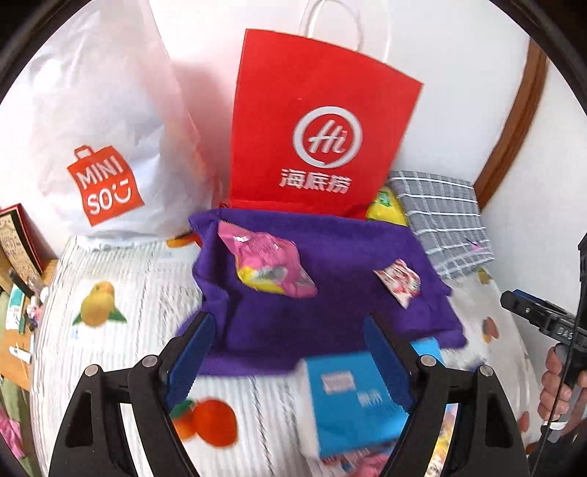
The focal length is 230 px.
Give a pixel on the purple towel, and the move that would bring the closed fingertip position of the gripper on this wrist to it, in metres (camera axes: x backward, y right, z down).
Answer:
(330, 319), offset (-0.125, 0.048, 0.041)

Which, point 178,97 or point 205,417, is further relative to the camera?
point 178,97

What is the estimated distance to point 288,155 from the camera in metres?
0.254

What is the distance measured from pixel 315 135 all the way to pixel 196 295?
0.756ft

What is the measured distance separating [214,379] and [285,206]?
237mm

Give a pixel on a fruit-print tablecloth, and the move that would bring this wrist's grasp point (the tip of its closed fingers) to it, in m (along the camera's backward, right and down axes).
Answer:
(121, 286), offset (-0.091, -0.208, 0.004)

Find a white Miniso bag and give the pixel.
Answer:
(99,146)

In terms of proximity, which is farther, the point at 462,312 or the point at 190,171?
the point at 462,312

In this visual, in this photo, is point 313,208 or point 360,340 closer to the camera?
point 360,340

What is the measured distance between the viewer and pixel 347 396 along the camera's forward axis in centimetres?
14.6

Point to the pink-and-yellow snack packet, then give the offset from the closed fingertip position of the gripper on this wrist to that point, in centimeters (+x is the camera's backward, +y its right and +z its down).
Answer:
[269, 262], offset (-8.3, -1.9, -2.7)

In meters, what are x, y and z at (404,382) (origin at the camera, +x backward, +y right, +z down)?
(-0.063, 0.041, 0.045)

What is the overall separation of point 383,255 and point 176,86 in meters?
0.378

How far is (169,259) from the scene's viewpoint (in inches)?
10.40

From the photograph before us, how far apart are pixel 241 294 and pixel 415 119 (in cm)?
44.1

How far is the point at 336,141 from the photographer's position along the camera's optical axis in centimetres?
24.4

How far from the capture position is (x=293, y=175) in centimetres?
27.7

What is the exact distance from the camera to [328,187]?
298 mm

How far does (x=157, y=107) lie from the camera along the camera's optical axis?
149 mm

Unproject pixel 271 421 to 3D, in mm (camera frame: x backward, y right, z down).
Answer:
(-170, -17, 156)

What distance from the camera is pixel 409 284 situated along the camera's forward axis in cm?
29.3

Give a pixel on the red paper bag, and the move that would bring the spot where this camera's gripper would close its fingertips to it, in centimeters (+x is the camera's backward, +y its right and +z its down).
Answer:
(319,139), offset (-11.0, 3.6, -17.0)

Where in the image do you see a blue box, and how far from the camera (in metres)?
(352, 400), 0.145 metres
